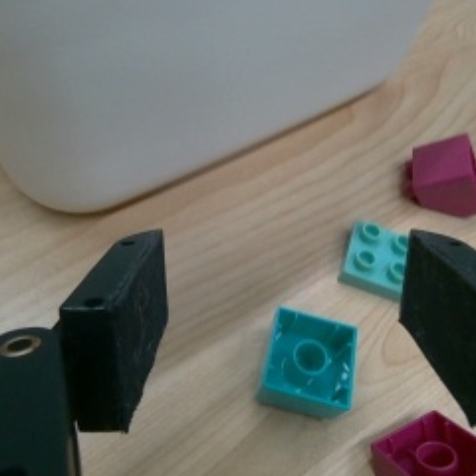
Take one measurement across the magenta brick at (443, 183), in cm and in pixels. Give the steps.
True span ≈ 3.9 cm
Edges: (434, 144), (452, 215)
Span in the image = √((452 - 434)² + (215 - 144)²) = 73 px
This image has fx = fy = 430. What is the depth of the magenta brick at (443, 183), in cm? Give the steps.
Depth = focal length · true span / span in the image = 430 · 3.9 / 73 = 23.0 cm
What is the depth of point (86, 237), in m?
0.195
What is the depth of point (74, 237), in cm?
19.4
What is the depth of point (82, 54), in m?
0.128
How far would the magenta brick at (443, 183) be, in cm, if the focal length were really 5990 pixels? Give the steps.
Depth = focal length · true span / span in the image = 5990 · 3.9 / 73 = 320.0 cm
